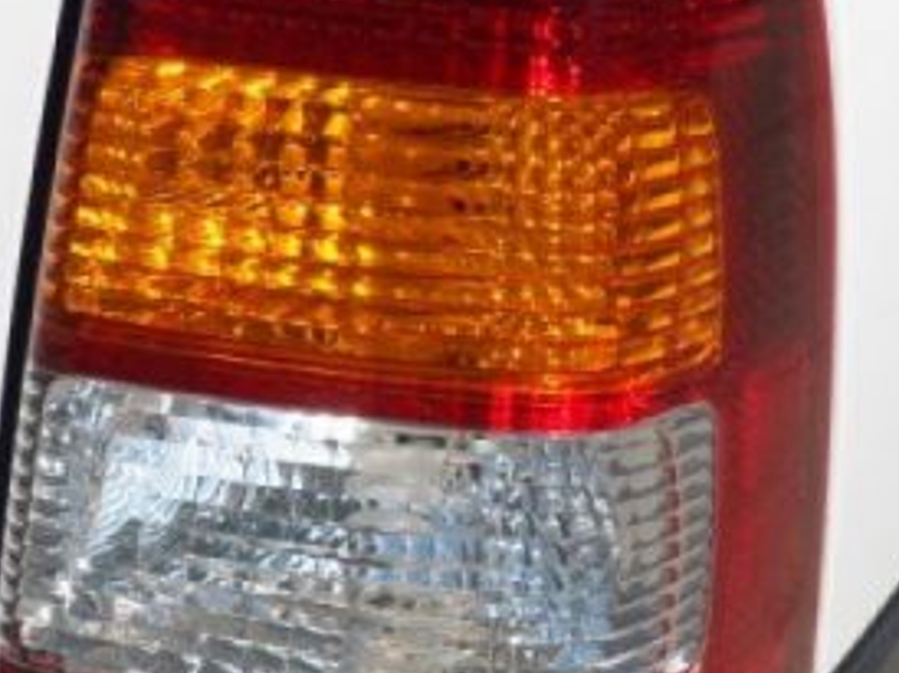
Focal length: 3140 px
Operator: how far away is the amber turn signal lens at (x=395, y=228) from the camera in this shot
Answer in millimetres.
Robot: 837
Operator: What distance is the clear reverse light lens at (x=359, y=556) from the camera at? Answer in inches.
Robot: 34
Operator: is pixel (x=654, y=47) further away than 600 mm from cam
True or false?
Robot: true
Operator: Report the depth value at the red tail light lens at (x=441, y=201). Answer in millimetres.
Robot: 836
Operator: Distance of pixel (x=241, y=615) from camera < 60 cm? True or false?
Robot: false
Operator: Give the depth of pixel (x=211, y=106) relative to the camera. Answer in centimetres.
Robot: 83
